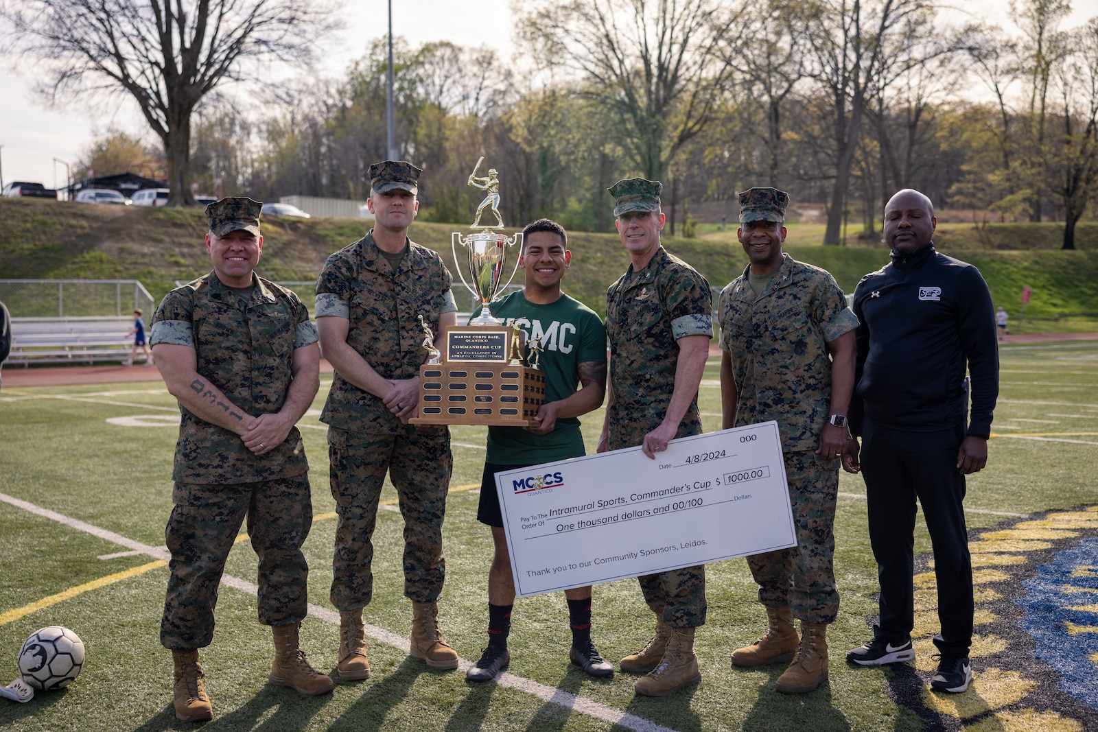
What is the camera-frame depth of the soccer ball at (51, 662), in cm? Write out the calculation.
Opposite edges: (18, 657), (84, 657)
True size parallel to the image plane ≈ 29.8 cm
Size in the image = 84 - 18 = 66 px
Focal length ≈ 820 px
Depth = focal length · true size / size in the image = 820 · 29.8 / 66 = 370.2 cm
